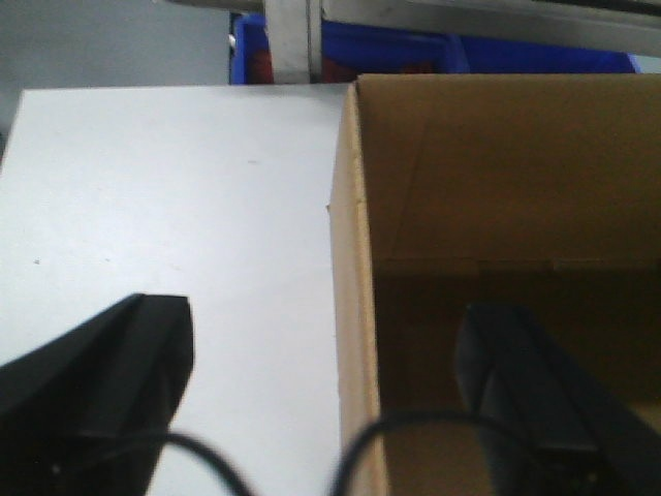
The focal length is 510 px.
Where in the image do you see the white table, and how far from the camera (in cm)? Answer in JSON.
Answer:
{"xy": [164, 196], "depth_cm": 55.9}

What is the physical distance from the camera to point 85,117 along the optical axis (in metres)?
0.60

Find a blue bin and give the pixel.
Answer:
(413, 52)

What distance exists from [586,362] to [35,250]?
1.757 ft

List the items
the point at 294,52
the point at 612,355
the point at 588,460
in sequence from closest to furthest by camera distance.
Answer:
the point at 588,460 → the point at 612,355 → the point at 294,52

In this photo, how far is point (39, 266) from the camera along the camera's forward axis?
508 mm

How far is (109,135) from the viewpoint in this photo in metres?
0.59

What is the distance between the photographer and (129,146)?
1.932 ft

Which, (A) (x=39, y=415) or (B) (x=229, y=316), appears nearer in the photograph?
(A) (x=39, y=415)

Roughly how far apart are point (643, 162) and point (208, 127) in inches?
17.41

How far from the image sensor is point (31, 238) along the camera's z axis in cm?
52.3

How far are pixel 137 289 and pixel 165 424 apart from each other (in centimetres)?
43.1

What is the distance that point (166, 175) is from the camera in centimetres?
57.3

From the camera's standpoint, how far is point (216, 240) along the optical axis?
0.54 metres

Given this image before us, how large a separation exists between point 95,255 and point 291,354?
223 millimetres

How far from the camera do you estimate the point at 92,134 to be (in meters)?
0.59

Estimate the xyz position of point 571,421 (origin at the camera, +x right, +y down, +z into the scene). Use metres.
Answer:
(0.036, 0.028, 0.074)

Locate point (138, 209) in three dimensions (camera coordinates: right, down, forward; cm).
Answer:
(-19.1, -1.7, 54.9)

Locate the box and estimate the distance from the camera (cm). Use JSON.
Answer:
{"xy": [496, 164], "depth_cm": 39.0}
